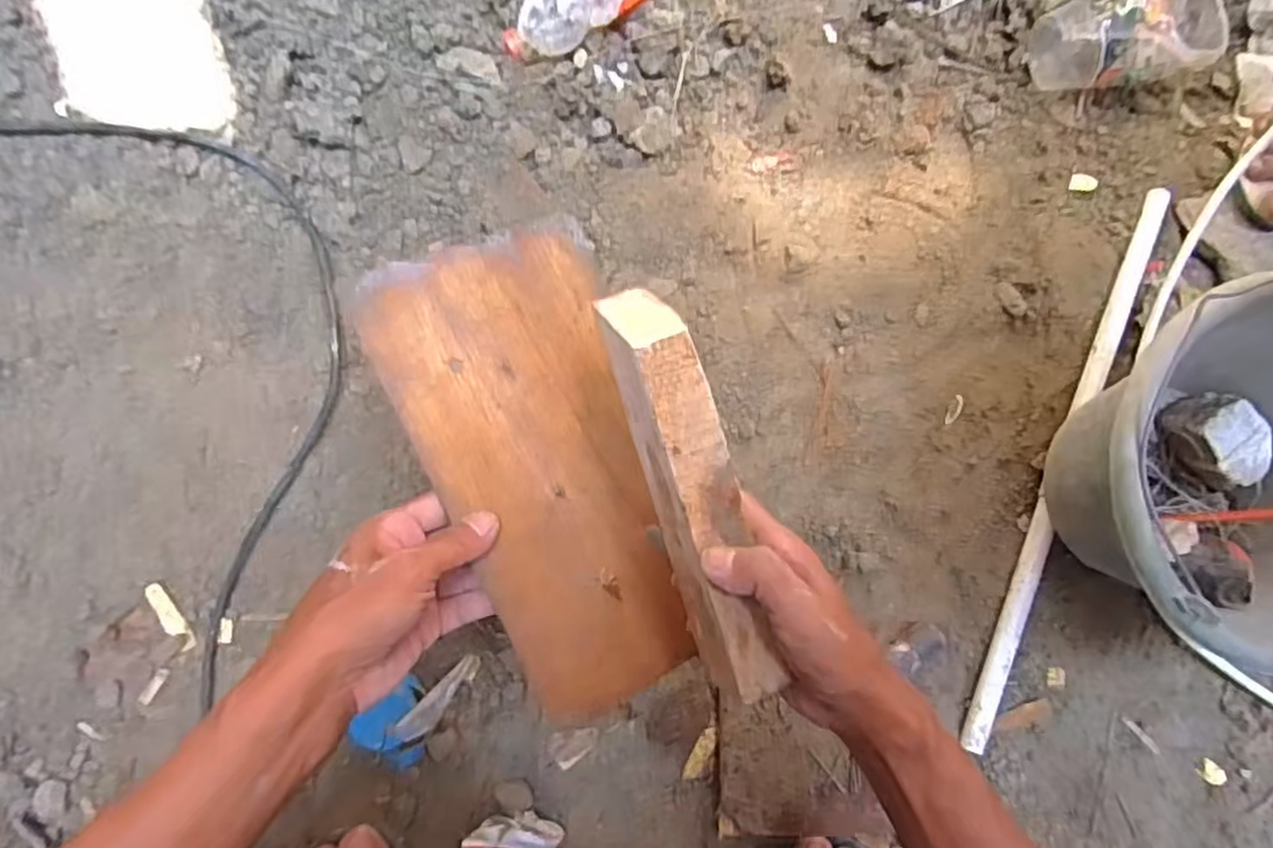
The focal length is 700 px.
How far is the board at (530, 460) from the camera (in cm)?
44.7
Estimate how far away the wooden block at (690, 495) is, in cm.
37.8
